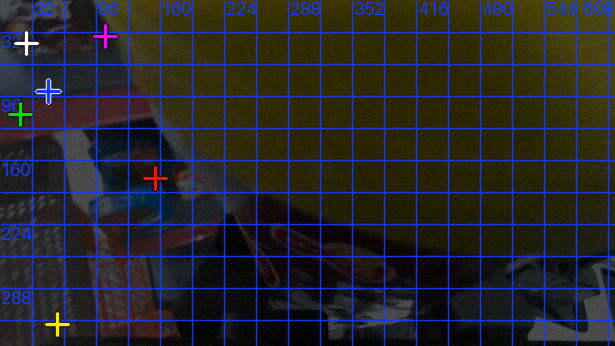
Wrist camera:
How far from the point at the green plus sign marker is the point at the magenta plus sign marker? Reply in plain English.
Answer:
The estimated distance from the point at the green plus sign marker to the point at the magenta plus sign marker is 13.4cm.
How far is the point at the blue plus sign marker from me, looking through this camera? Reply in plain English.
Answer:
Looking through the camera, the point at the blue plus sign marker is about 33.5cm away.
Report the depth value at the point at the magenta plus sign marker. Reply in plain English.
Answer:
Measured from the camera, the point at the magenta plus sign marker is 38.7cm away.
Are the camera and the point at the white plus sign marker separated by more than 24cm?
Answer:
yes
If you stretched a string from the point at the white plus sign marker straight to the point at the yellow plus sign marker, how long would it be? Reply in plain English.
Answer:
The distance of the point at the white plus sign marker from the point at the yellow plus sign marker is about 31.4cm.
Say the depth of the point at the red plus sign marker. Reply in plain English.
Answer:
As far as I can tell, the point at the red plus sign marker is 75.4cm from the camera.
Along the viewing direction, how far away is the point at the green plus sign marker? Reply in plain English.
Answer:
The point at the green plus sign marker has a depth from the camera of 33.3cm.
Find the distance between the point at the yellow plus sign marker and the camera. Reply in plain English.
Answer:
The point at the yellow plus sign marker lies at roughly 32.8cm from the camera.
